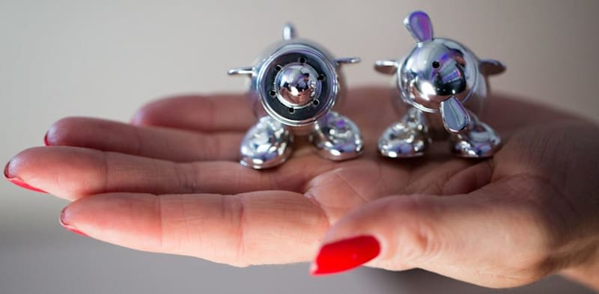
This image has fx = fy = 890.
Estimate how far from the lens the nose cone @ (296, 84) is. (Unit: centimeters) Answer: 26 cm or so.
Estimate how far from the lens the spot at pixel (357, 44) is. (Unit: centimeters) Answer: 37 cm or so.
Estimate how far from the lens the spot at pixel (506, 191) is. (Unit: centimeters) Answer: 24 cm or so.
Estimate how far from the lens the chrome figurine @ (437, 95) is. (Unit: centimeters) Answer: 26 cm or so.
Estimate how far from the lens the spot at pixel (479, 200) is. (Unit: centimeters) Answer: 23 cm or so.
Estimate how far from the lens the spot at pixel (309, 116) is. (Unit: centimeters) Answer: 27 cm or so.
